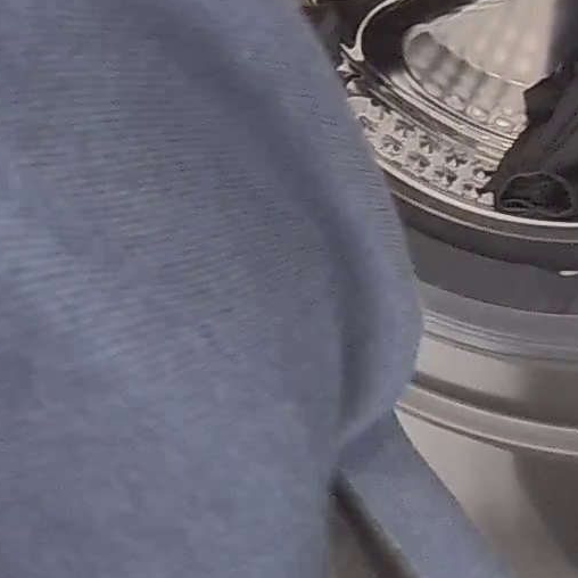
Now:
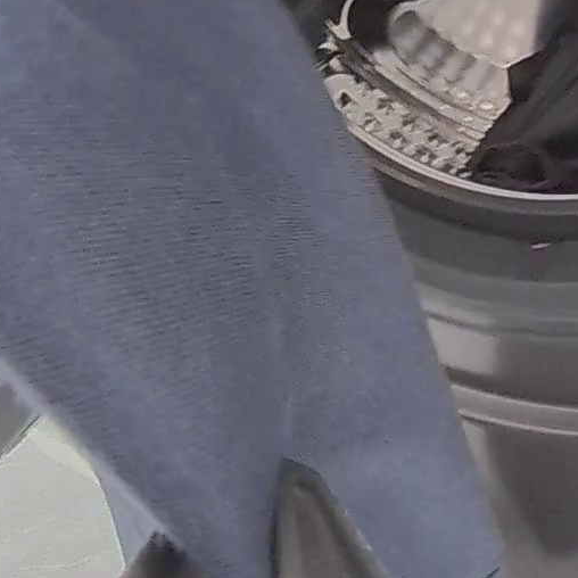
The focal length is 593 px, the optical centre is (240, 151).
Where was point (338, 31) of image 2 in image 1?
[353, 54]
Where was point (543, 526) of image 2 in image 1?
[570, 542]
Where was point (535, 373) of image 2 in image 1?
[562, 399]
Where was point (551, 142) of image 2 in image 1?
[573, 169]
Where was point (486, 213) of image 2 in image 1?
[511, 242]
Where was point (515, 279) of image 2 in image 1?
[544, 309]
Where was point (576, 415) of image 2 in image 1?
out of view
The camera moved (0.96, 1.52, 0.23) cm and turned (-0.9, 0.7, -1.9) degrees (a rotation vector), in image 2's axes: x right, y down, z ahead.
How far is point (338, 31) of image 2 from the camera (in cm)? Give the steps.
Same point in image 1: (353, 54)
Lens distortion: small
With the camera's turn undone = (353, 54) rotated by (0.9, -0.7, 1.9) degrees = (349, 48)
Disparity in y = 48 - 31 = 17 px
Pixels from centre = 48 - 151 = -103 px
Depth = (focal length * move down - pixels from centre * move ahead) / disparity = (593 * 1.52 - (-103) * 0.23) / 17 = (901.36 - (-23.69)) / 17 = 925.05 / 17 = 54.4 cm
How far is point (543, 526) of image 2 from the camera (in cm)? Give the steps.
Same point in image 1: (570, 542)
Lens distortion: too large to triangulate
Depth ≈ 29.7 cm
